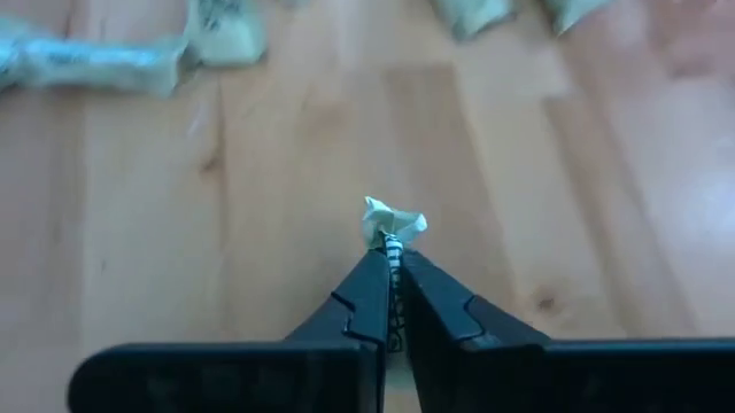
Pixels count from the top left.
the point at (x=520, y=33) or the point at (x=372, y=278) in front:
the point at (x=372, y=278)
the point at (x=233, y=140)–the point at (x=372, y=278) distance:
3.0 in
estimated depth of the point at (x=275, y=248):
4.7 in
the point at (x=122, y=312) distance from lens:
4.4 in
the point at (x=327, y=148) depth (from camera):
5.1 in
depth of the point at (x=377, y=195):
5.0 in
